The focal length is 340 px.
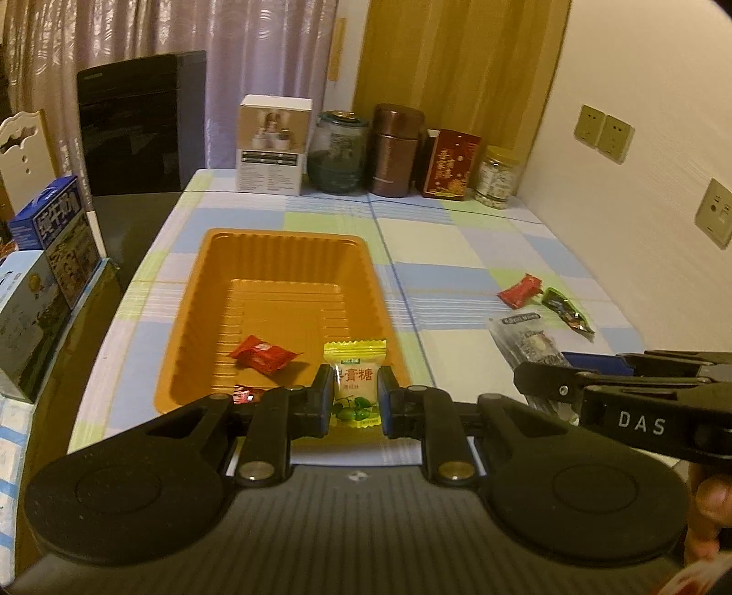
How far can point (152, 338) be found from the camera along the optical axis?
347 mm

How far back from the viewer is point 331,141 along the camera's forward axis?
0.64 meters

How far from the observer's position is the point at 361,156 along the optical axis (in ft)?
2.22

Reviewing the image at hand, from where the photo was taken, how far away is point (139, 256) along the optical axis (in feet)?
2.98

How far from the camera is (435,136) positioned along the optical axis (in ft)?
2.23

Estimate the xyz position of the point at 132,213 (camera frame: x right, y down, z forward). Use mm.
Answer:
(-644, -221, 819)

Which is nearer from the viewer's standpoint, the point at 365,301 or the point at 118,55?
the point at 365,301

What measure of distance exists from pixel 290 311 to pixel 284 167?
0.34 m

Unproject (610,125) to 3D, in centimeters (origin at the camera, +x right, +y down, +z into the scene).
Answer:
(55.1, -35.8, 52.5)

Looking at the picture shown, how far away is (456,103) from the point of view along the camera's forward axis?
27.91 inches

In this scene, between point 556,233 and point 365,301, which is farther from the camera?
point 556,233

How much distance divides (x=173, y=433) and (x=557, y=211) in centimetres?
89.6

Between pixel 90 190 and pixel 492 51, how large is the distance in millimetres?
1133

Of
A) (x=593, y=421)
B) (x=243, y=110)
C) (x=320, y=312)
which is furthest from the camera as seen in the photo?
(x=243, y=110)

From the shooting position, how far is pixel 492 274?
0.56 m

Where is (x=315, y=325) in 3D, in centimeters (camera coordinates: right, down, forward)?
(-4.9, 4.2, 41.3)

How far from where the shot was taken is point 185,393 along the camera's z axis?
262mm

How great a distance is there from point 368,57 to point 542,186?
54.8 cm

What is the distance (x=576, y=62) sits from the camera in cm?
57.4

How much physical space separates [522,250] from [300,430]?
676mm

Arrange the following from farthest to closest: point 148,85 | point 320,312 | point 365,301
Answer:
point 148,85, point 320,312, point 365,301

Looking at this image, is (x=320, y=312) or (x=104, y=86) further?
(x=104, y=86)

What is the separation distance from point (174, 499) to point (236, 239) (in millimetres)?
410
